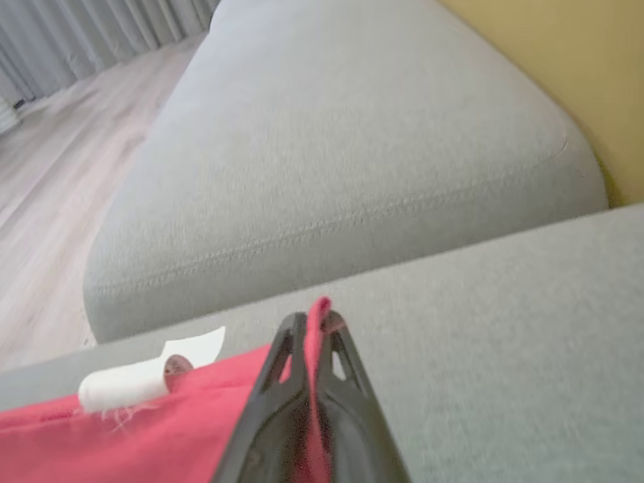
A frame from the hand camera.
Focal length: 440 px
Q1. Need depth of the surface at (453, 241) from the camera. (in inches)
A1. 15.6 inches.

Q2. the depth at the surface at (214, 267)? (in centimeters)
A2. 42.3 centimeters.

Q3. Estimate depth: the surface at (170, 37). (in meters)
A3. 3.274 meters.

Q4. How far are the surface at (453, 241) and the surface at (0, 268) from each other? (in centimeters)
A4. 148.5 centimeters.

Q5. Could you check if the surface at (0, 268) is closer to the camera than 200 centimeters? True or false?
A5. True.

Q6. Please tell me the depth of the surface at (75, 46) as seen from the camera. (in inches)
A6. 128.7 inches.

